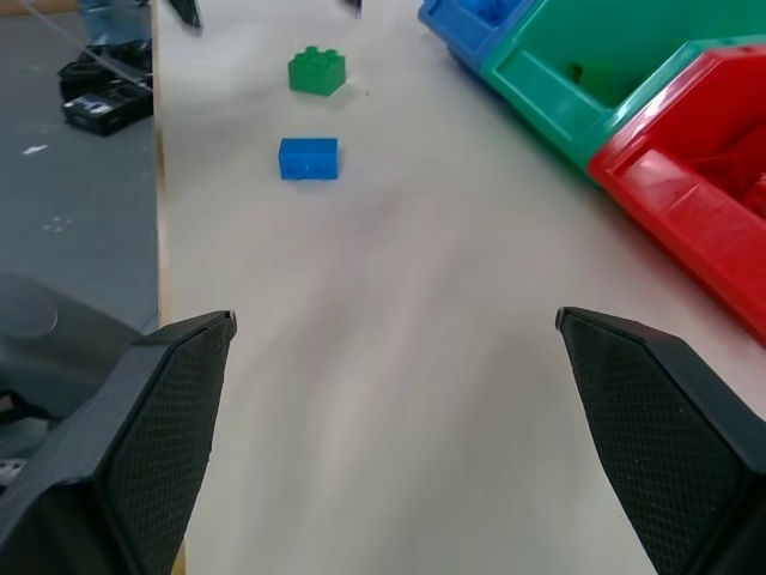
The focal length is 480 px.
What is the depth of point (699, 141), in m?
0.226
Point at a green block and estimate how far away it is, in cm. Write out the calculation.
Location: (317, 72)
Edges: (288, 66), (345, 76)
Apparent size = sqrt((345 - 288)^2 + (76 - 66)^2) = 58 px
True size: about 4.2 cm
Distance from the camera = focal length * true size / apparent size = 480 * 4.2 / 58 = 34.8 cm
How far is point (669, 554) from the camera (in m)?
0.067
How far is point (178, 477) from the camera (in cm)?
7.2
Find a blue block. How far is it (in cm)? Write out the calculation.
Location: (306, 158)
Edges: (279, 158), (338, 158)
Apparent size = 338 - 279 = 59 px
True size: about 3.1 cm
Distance from the camera = focal length * true size / apparent size = 480 * 3.1 / 59 = 25.2 cm
